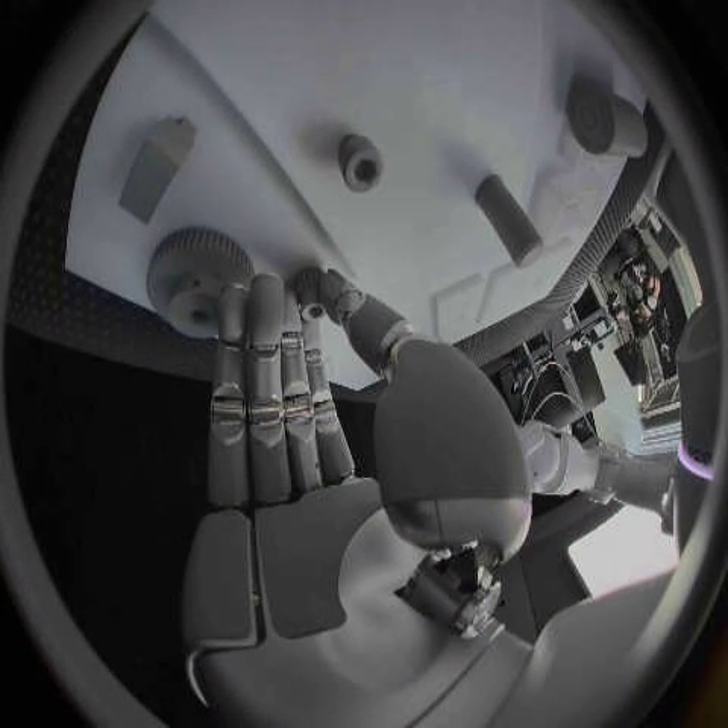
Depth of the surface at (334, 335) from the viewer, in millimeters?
Its depth is about 193 mm.

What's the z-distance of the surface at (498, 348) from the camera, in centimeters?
Estimated at 49.3 cm.

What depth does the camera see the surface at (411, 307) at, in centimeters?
Roughly 18.1 cm from the viewpoint.

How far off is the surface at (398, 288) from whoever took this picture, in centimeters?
Around 14.9 cm.

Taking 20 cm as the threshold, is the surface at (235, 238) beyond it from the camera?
No.

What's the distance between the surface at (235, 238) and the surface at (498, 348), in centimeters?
Around 61.2 cm.

